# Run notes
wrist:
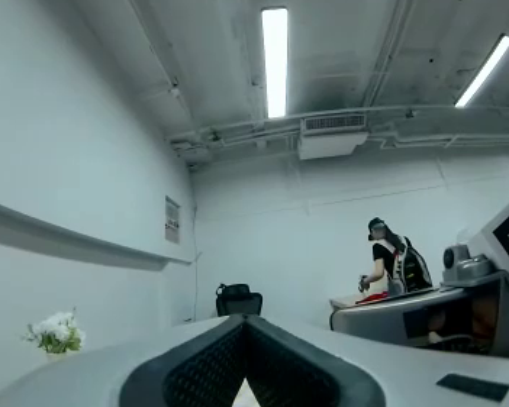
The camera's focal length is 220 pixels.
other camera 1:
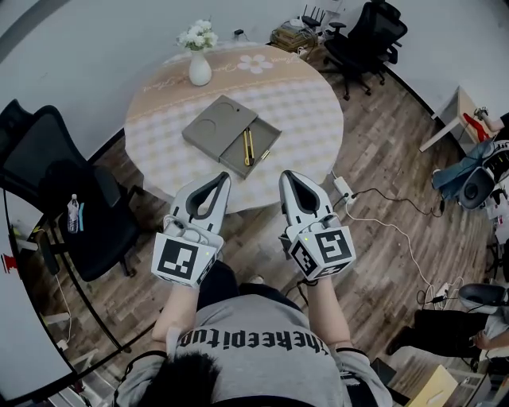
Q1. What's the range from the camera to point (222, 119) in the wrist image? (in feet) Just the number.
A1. 9.3

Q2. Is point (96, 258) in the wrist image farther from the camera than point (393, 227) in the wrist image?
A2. no

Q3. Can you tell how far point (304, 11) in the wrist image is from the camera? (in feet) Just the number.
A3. 5.5

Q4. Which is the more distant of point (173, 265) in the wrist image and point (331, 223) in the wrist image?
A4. point (331, 223) in the wrist image

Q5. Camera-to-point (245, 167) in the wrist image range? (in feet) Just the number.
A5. 11.0

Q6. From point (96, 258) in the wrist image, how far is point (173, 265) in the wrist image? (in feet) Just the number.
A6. 3.7

